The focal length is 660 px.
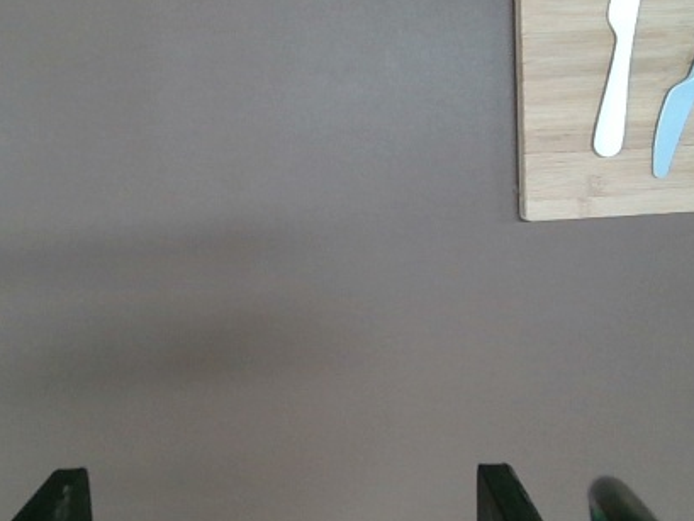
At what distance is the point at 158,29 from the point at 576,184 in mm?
354

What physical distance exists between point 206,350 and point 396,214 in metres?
0.195

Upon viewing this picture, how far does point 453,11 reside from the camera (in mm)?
514

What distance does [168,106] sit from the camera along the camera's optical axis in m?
0.516

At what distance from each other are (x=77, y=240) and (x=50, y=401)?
0.466 ft

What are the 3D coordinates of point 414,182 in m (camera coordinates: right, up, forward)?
(0.055, 0.064, 0.537)

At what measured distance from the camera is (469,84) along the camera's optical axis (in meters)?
0.525

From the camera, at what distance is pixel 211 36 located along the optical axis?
0.508 m

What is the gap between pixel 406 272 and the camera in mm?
550

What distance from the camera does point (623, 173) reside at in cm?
53.0

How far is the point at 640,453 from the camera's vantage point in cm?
58.9

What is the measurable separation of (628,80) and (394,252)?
22.9 cm

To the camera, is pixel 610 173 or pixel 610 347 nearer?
pixel 610 173

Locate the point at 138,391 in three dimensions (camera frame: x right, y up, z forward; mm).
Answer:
(-177, -111, 556)

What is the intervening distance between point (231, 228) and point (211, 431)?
6.99 inches

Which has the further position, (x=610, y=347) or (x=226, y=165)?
(x=610, y=347)

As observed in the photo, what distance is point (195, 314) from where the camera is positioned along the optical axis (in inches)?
21.52

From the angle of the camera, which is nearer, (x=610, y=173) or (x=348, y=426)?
(x=610, y=173)

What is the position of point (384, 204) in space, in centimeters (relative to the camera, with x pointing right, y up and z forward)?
(3.0, 4.6, 53.9)

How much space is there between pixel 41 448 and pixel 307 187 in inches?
12.66

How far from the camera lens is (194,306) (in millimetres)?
545
